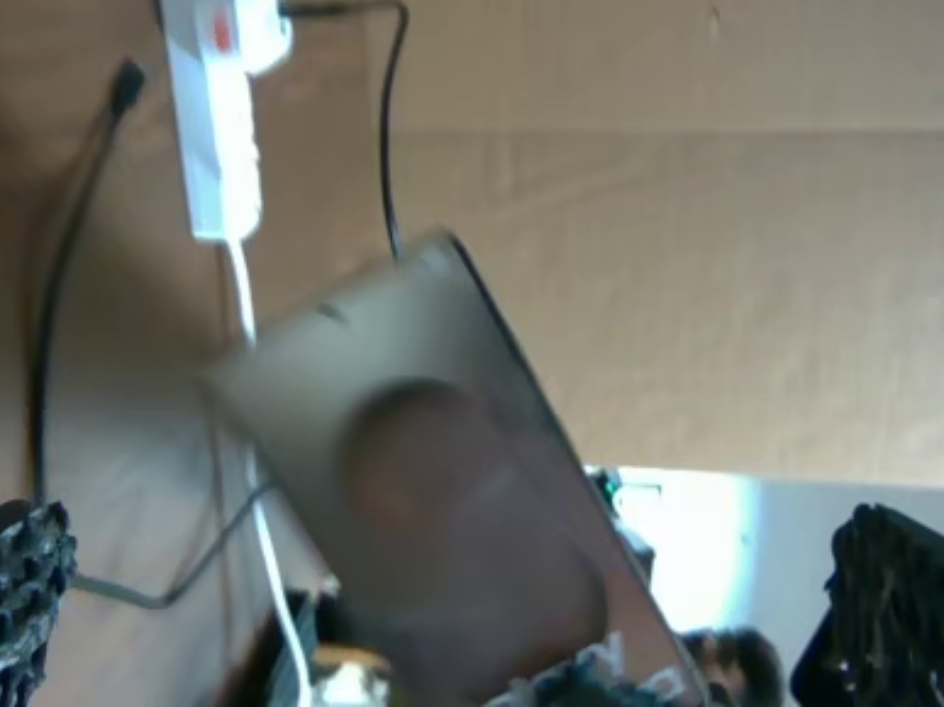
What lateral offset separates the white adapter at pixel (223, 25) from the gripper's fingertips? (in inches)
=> 5.0 in to the left
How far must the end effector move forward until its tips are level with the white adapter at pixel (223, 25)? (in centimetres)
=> 37.6 cm
